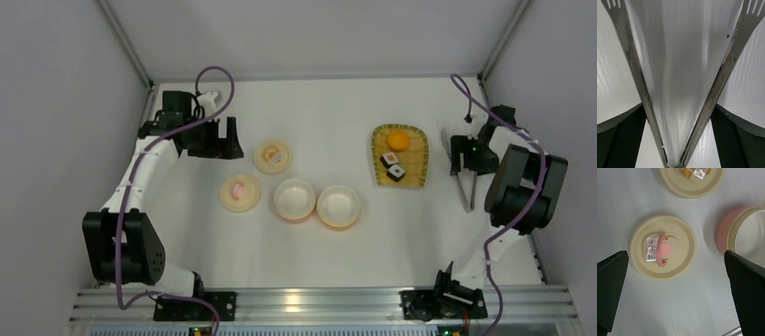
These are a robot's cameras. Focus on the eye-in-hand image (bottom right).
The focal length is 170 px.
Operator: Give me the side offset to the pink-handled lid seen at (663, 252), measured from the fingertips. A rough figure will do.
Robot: Close to 2 cm to the left.
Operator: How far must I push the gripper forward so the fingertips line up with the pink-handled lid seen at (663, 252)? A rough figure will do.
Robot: Roughly 7 cm ahead of the tips.
